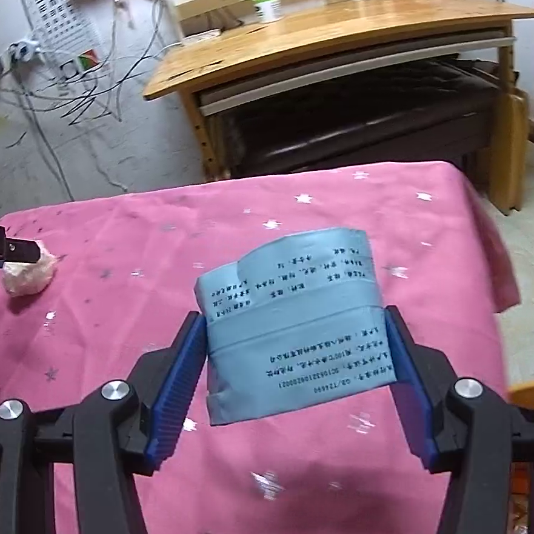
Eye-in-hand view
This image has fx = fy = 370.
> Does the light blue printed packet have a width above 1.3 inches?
yes
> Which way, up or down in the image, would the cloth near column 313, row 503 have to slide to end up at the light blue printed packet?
up
